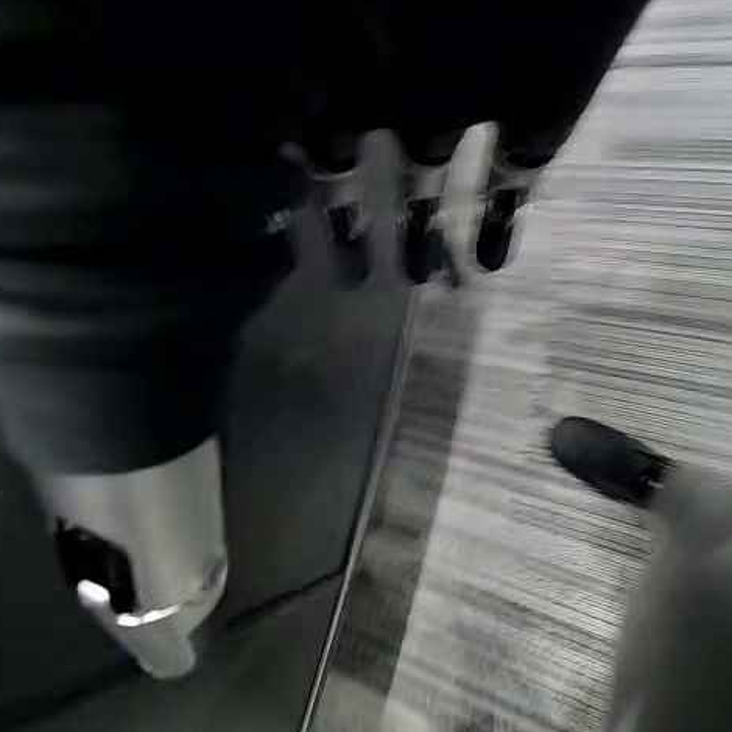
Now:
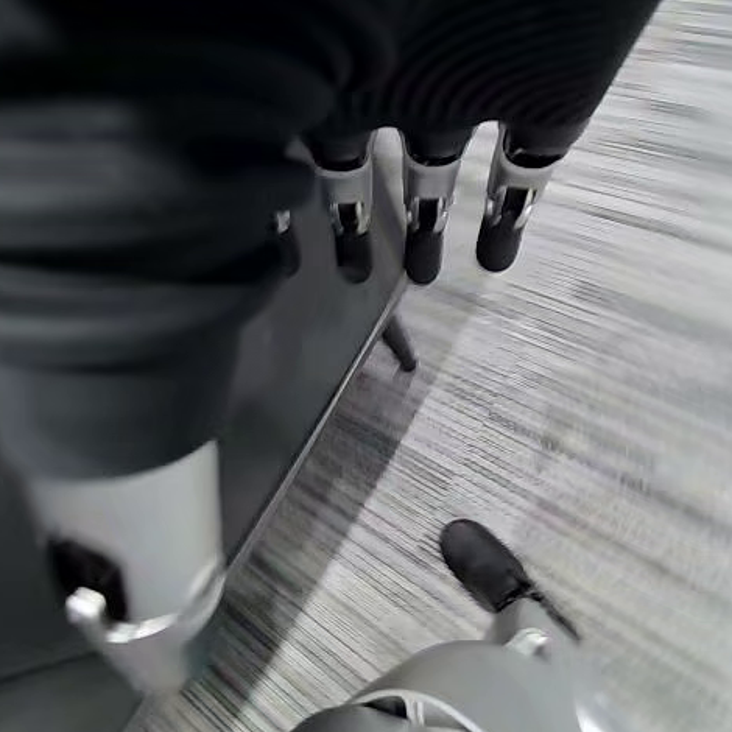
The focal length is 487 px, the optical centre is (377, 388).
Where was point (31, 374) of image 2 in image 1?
on the gripper
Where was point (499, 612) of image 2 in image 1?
[646, 495]
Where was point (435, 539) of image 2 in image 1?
[541, 446]
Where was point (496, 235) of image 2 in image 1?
on the gripper
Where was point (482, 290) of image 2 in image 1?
hidden
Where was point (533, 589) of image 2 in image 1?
[669, 460]
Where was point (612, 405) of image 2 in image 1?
[694, 254]
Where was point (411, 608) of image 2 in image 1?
[539, 519]
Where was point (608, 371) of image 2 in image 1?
[678, 220]
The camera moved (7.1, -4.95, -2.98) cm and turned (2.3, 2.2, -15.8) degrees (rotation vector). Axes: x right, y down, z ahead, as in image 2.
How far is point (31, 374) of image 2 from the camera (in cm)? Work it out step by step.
In image 1: it moves with the camera, so can't triangulate
Estimated depth ≈ 5.6 cm
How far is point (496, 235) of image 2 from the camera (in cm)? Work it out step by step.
In image 1: it moves with the camera, so can't triangulate
Estimated depth ≈ 15.8 cm
